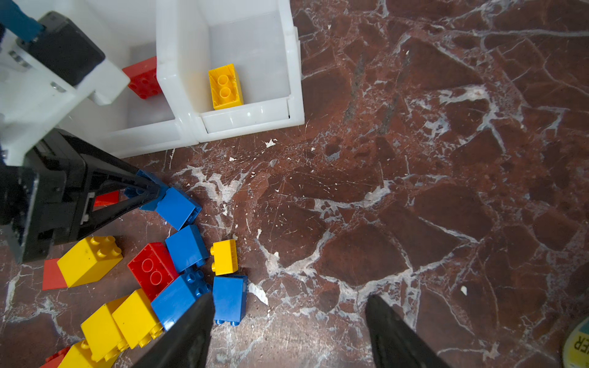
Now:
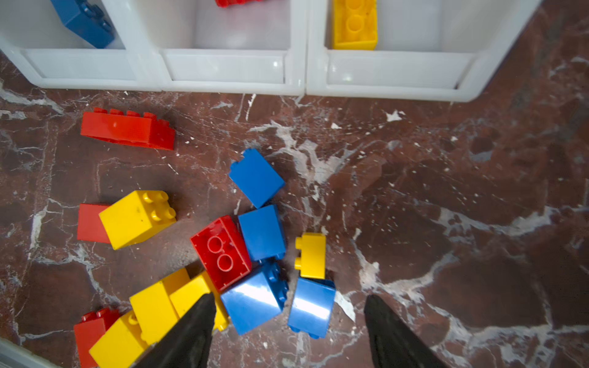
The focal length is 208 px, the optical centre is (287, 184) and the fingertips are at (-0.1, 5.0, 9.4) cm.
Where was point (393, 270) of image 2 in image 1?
[290, 255]
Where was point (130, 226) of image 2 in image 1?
[80, 265]
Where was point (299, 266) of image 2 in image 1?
[214, 268]
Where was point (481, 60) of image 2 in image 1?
[291, 99]
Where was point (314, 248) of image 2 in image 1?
[222, 251]
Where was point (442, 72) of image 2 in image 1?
[277, 110]
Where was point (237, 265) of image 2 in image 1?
[165, 277]
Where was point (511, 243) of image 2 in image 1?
[367, 213]
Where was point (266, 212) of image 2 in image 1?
[185, 232]
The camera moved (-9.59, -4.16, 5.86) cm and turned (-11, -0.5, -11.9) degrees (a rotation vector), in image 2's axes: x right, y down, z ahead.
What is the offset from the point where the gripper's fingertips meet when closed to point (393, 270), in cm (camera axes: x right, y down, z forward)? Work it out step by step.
Same point in image 1: (290, 255)
Lens distortion: small
With the camera's turn undone = (290, 255) rotated by (11, 0.5, 11.9) degrees = (282, 212)
Parallax in x = 282 - 393 = -111 px
Pixels from centre = 282 - 287 = -5 px
Depth = (focal length * move right - pixels from centre * move ahead) / parallax = (208 * (-9.59) - (-5) * 5.86) / (-111) = (-1994.72 - (-29.3)) / (-111) = -1965.42 / (-111) = 17.7 cm
Right of the camera ~ 9.1 cm
Down from the camera ~ 6.9 cm
From the fingertips = (right, down, depth) - fingertips = (9.1, 6.9, 17.7) - (-0.1, 5.0, 9.4) = (9.2, 1.9, 8.3) cm
Between the fingers? no
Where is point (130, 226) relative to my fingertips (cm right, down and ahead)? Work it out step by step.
Same point in image 1: (80, 265)
Lens distortion: small
With the camera's turn undone = (80, 265) rotated by (11, 0.5, 11.9) degrees = (83, 180)
Parallax in x = 83 - 130 = -47 px
Pixels from centre = 83 - 287 = -204 px
Depth = (focal length * move right - pixels from centre * move ahead) / parallax = (208 * (-9.59) - (-204) * 5.86) / (-47) = (-1994.72 - (-1195.44)) / (-47) = -799.28 / (-47) = 17.0 cm
Right of the camera ~ -12.9 cm
Down from the camera ~ 3.1 cm
From the fingertips = (right, down, depth) - fingertips = (-12.9, 3.1, 17.0) - (-0.1, 5.0, 9.4) = (-12.8, -1.9, 7.6) cm
Between the fingers? no
